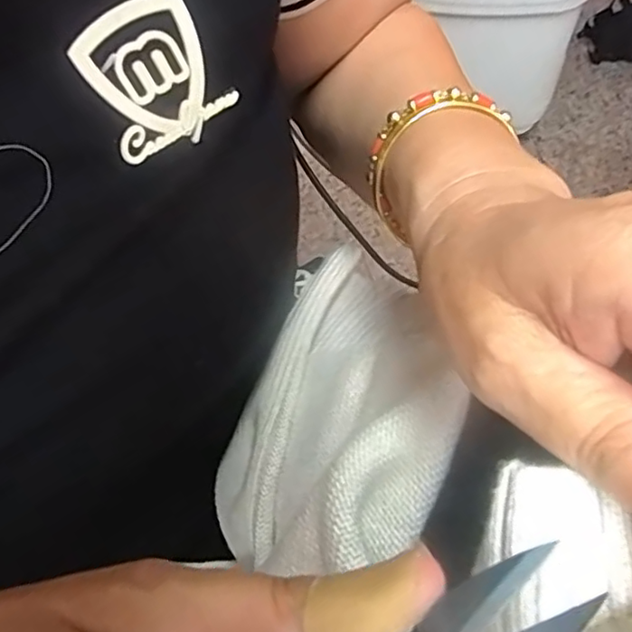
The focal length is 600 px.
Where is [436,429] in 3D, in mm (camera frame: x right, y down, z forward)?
(39, 37, 192)

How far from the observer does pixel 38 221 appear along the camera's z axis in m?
0.17

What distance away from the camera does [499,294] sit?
13.4 centimetres

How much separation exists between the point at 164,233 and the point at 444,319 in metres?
0.09

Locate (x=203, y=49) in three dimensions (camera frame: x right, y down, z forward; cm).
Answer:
(-3.1, -7.3, 17.1)

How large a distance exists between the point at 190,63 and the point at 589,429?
13.9 cm

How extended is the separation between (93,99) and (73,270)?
46 mm

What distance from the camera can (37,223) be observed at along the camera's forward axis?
0.551 feet

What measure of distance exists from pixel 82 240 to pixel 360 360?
4.97 inches

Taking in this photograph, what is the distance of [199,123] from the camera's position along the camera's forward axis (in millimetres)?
177

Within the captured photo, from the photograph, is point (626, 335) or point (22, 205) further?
point (22, 205)

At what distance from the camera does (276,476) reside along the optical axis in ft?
0.84

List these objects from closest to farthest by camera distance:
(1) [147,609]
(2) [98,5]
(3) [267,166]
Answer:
(1) [147,609] < (2) [98,5] < (3) [267,166]

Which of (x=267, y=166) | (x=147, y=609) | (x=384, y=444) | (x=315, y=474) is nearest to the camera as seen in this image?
(x=147, y=609)

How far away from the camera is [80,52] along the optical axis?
158 mm

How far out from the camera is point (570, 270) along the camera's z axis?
116 mm

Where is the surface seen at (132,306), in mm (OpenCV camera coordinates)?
(-55, -3, 183)

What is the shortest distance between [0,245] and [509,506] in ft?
0.47

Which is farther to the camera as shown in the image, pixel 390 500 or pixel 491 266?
pixel 390 500

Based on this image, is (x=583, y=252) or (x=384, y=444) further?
(x=384, y=444)

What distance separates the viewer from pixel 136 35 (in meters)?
0.16

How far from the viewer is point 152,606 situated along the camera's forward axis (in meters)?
0.11
